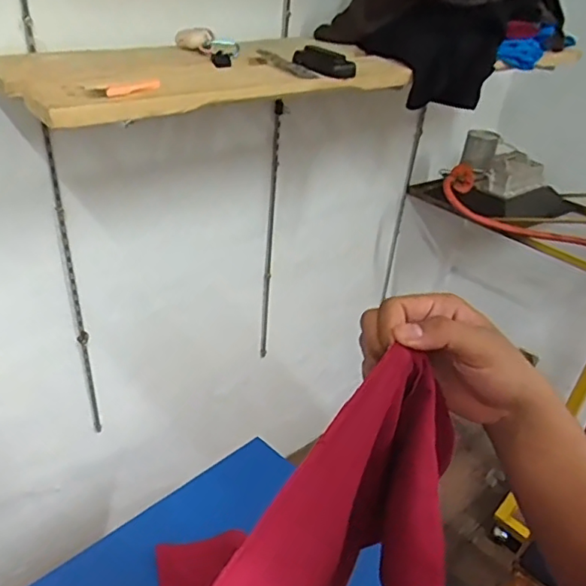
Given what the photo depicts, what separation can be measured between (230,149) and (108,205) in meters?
0.278

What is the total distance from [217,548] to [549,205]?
1398 millimetres

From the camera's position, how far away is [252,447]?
38.35 inches

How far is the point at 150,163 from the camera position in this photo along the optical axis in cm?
107.5

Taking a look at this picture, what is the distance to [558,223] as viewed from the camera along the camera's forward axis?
1.354m

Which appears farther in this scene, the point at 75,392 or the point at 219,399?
the point at 219,399

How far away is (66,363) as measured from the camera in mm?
1156

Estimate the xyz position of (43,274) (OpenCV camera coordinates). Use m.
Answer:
(-0.469, -0.034, 1.027)

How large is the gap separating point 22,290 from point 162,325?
0.425m

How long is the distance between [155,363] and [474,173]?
0.959 meters

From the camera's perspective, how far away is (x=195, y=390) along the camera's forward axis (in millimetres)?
1544

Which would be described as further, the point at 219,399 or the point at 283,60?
the point at 219,399

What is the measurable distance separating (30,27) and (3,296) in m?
0.458

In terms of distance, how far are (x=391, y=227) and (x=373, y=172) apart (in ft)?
0.971

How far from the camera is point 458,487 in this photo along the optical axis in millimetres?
1966

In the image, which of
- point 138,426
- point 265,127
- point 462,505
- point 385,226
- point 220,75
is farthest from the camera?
point 462,505

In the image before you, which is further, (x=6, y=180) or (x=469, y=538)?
(x=469, y=538)

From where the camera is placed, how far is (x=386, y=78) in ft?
3.213

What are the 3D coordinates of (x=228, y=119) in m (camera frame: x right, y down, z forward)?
(-0.127, -0.334, 1.092)

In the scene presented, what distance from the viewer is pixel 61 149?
0.945 meters

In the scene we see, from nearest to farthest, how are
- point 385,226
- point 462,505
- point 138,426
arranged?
point 138,426, point 385,226, point 462,505

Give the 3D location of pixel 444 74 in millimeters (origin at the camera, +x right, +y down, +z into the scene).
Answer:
(240, -345, 912)

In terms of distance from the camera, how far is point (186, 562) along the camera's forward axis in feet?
2.447
